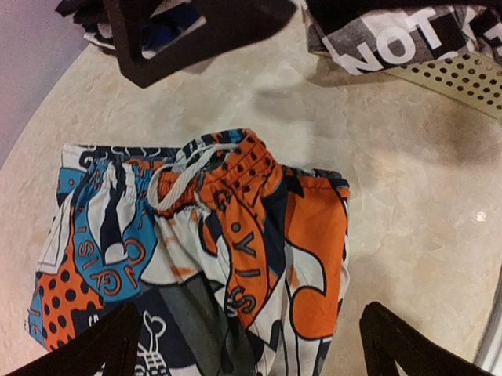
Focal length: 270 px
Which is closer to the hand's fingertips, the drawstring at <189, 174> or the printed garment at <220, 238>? The printed garment.
